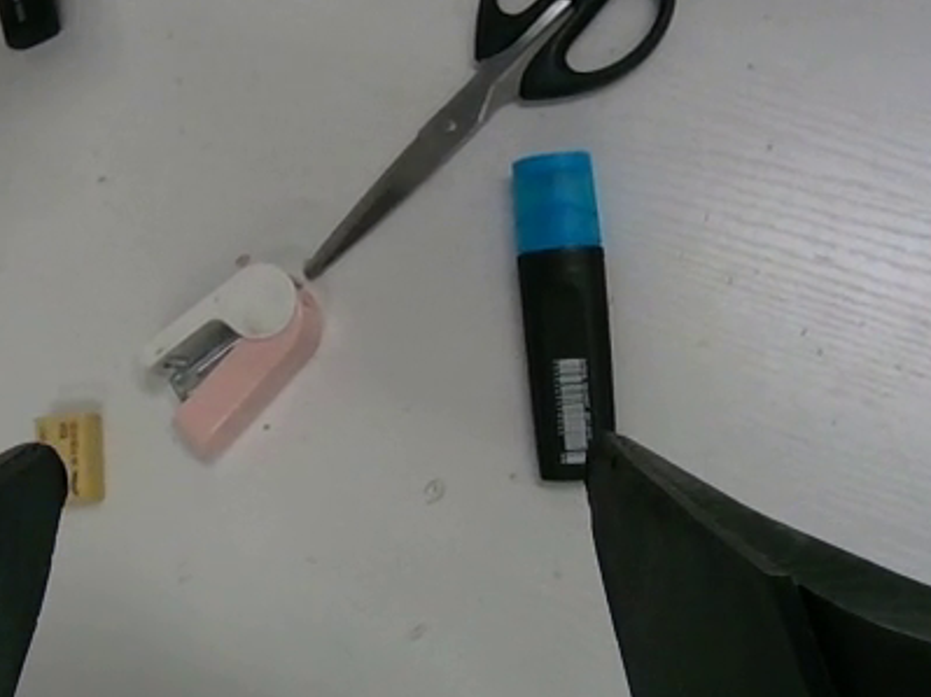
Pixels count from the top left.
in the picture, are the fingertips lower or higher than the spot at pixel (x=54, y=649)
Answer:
higher
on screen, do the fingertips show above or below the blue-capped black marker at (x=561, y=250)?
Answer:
below
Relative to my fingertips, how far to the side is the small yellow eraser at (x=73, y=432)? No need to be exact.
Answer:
left by 10 cm
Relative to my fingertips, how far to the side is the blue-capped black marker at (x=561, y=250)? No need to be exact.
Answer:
right by 7 cm
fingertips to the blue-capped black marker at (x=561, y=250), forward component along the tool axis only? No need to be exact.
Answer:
approximately 13 cm
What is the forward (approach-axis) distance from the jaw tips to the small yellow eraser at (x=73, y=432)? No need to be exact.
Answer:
approximately 11 cm
